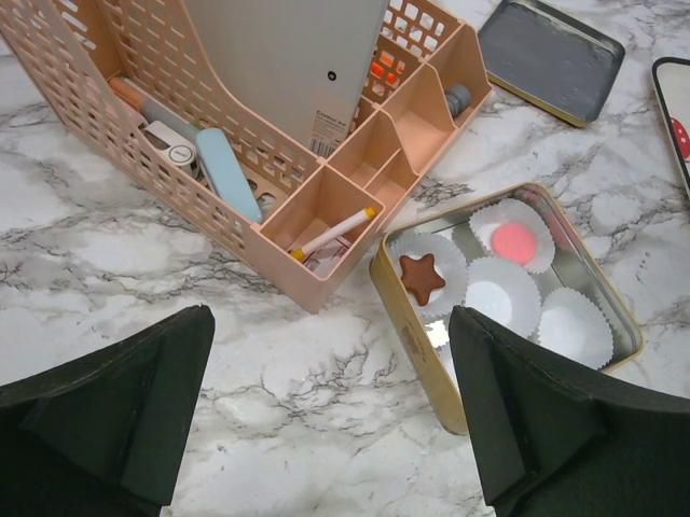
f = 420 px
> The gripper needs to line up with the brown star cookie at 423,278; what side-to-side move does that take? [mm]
77 millimeters right
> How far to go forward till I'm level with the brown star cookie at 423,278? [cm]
16.2 centimeters
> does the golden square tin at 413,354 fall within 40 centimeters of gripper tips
yes
